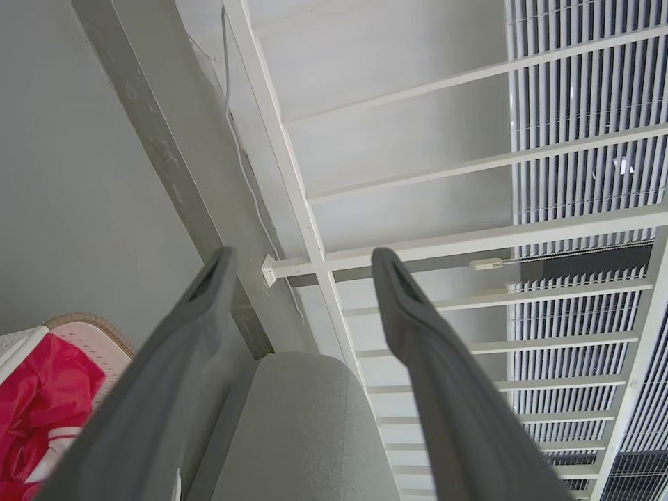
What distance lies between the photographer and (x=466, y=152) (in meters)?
0.97

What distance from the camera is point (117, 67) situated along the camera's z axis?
1.788 ft

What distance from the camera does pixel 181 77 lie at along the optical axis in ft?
2.18

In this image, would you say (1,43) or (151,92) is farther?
(151,92)

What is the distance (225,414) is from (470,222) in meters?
0.87

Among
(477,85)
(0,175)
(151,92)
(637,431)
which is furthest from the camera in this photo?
(637,431)

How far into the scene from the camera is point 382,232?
1142 mm

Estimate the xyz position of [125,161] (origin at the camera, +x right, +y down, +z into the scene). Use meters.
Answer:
(-0.383, -0.164, 0.577)

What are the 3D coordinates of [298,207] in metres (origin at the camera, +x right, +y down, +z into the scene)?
(-0.086, -0.104, 0.819)

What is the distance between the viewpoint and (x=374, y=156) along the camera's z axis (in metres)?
1.00

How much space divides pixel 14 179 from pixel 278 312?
727 mm

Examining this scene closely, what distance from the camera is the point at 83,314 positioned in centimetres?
32.4

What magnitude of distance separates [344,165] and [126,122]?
59.9 cm

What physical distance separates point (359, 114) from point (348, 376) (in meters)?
0.67

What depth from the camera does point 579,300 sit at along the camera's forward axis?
978mm

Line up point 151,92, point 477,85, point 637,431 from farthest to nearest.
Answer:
point 637,431 > point 477,85 > point 151,92

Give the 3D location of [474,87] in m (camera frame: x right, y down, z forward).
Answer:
(0.348, -0.406, 0.871)

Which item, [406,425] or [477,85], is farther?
[406,425]

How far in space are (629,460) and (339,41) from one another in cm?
175.6

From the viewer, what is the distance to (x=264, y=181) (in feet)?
3.32

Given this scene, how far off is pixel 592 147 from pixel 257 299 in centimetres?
80.2

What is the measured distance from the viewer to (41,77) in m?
0.43
